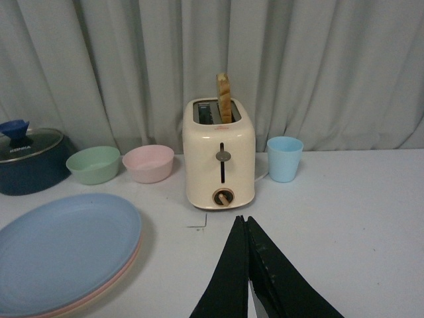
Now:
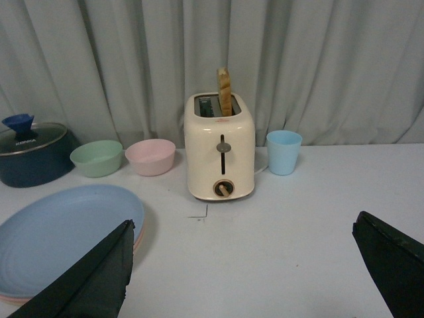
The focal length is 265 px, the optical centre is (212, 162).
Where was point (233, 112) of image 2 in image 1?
[233, 119]
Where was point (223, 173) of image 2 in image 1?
[223, 182]
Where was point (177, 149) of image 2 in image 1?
[175, 155]
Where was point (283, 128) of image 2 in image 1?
[283, 134]
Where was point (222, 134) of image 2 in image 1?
[221, 142]
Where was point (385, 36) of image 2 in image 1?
[388, 41]
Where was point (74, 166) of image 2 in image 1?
[70, 173]
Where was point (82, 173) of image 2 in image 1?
[78, 181]
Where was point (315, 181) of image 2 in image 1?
[317, 188]
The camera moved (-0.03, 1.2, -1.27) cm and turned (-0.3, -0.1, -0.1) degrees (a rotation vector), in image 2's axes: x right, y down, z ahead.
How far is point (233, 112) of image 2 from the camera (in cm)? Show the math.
Same point in image 1: (233, 119)
Lens distortion: small
With the camera's turn undone = (233, 119) rotated by (0.3, 0.1, 0.1) degrees = (234, 118)
Disparity in y = 118 - 112 = 6 px, too small to triangulate
Estimated depth: about 51.9 cm
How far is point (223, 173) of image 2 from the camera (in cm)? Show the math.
Same point in image 1: (223, 182)
Lens distortion: small
With the camera's turn undone = (223, 182) rotated by (0.3, 0.1, 0.1) degrees = (223, 181)
Disparity in y = 181 - 173 = 8 px, too small to triangulate
Estimated depth: about 46.8 cm
